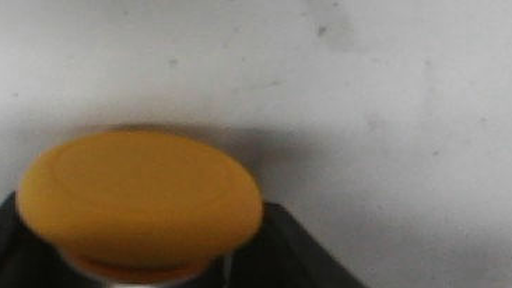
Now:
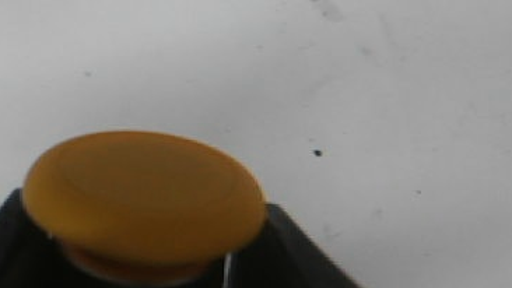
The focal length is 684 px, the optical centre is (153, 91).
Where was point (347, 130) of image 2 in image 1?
hidden
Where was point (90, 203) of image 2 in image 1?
moved
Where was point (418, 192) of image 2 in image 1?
out of view
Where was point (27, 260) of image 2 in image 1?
on the gripper
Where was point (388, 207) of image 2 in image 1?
out of view
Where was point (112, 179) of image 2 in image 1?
moved
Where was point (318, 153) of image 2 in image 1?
hidden
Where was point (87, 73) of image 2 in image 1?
out of view
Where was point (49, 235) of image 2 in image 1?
on the gripper
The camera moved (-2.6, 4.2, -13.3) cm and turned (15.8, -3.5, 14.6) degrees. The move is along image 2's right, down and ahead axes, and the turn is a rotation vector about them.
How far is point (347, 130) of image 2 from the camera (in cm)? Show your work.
Same point in image 1: hidden, so can't triangulate
Estimated depth ~ 25.2 cm
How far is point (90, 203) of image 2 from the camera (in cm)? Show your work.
Same point in image 1: it moved, so can't triangulate
Estimated depth ~ 10.2 cm
